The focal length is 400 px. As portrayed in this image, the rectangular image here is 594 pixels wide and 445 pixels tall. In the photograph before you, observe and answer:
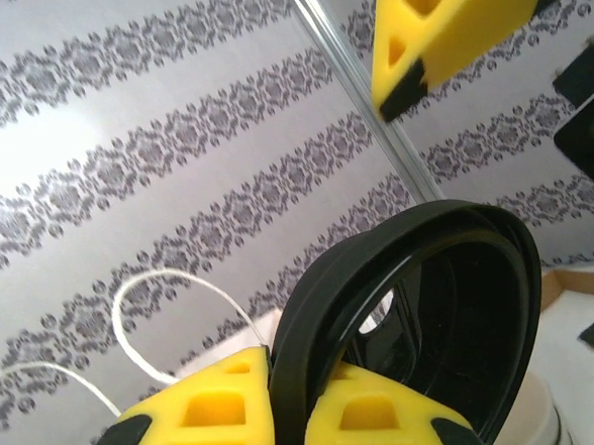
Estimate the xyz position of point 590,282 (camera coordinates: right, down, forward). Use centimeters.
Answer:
(35.1, 7.1, 47.6)

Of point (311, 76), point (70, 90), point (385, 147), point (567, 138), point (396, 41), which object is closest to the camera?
point (396, 41)

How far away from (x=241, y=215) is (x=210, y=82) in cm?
20.6

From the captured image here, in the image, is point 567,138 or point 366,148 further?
point 366,148

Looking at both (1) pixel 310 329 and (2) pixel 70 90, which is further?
(2) pixel 70 90

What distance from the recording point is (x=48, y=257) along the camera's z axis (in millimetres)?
426

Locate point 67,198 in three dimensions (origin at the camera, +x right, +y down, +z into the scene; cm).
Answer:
(-26.5, -2.8, 45.0)

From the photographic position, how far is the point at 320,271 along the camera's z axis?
0.258 feet

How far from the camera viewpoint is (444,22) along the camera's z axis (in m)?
0.091

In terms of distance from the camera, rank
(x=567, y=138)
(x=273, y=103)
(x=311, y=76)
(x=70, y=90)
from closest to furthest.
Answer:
(x=567, y=138) → (x=70, y=90) → (x=273, y=103) → (x=311, y=76)

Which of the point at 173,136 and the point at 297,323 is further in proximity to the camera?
the point at 173,136

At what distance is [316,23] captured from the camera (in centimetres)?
71.9

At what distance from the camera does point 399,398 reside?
70 millimetres

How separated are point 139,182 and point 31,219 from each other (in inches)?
5.00

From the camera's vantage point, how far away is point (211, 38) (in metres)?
0.610

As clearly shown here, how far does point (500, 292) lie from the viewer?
104 mm

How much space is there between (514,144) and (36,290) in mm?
682

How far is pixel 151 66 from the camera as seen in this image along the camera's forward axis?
0.545 m

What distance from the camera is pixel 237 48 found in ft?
2.072

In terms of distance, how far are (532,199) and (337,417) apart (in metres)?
0.702

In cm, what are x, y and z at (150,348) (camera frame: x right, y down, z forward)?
(-17.2, 14.8, 45.8)

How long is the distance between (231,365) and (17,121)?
0.492m

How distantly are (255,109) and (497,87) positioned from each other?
366 mm
